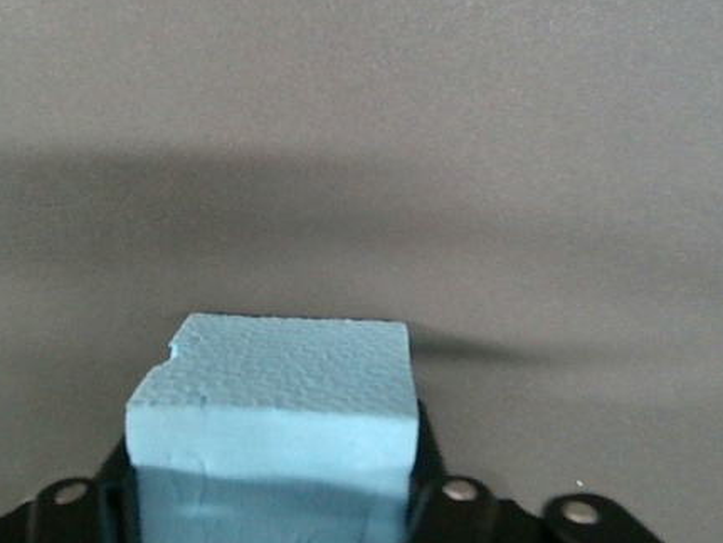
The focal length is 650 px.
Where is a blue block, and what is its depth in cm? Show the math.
Pixel: (271, 436)
Edges: (133, 463), (412, 463)
Size in the image = 412 - 133 = 279 px
Real size ~ 5.2 cm
Distance = focal length * real size / size in the image = 650 * 5.2 / 279 = 12.1 cm
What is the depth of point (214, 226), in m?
0.173
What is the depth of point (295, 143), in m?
0.166
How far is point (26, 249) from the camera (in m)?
0.178
